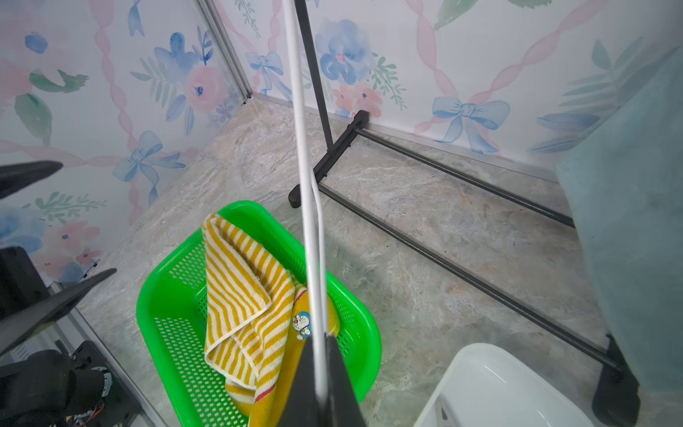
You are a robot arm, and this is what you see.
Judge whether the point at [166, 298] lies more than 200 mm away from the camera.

Yep.

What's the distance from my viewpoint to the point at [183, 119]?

711 mm.

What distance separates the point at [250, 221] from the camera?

484 mm.

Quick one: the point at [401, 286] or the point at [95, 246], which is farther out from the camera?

The point at [95, 246].

